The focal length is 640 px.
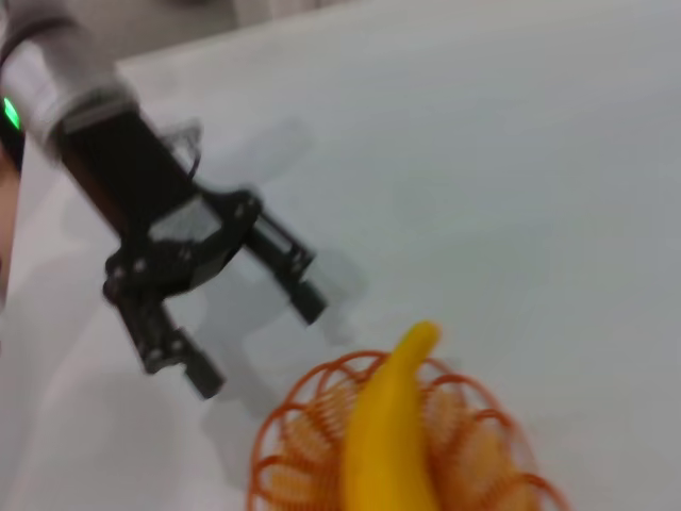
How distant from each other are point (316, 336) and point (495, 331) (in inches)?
4.10

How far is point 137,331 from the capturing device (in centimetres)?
27.6

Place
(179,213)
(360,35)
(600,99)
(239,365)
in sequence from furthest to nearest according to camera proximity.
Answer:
1. (360,35)
2. (600,99)
3. (239,365)
4. (179,213)

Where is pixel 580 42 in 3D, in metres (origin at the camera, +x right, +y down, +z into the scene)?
(0.195, -0.180, 0.544)

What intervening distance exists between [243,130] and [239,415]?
10.17 inches

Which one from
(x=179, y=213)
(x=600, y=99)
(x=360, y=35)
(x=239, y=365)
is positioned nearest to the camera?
(x=179, y=213)

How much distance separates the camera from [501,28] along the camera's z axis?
574 millimetres

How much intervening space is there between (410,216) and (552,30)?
9.71 inches

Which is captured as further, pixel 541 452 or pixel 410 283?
pixel 410 283

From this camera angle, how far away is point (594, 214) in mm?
417

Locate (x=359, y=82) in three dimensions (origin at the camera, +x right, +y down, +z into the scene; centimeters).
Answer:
(1.0, -14.9, 55.1)

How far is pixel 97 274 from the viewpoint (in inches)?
17.47

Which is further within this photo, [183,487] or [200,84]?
[200,84]

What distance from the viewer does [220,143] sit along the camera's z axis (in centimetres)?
52.2

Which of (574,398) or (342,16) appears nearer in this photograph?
(574,398)

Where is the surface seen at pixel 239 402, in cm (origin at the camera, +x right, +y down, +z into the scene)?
(-6.0, 8.2, 36.2)

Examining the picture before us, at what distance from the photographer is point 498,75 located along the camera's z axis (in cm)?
53.0

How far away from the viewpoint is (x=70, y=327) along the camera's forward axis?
416mm

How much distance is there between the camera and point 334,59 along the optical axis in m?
0.580

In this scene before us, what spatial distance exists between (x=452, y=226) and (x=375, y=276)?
6.4 cm

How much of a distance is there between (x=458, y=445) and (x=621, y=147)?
25.7 centimetres

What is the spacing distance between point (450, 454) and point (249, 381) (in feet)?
0.400

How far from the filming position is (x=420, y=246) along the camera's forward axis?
0.420m
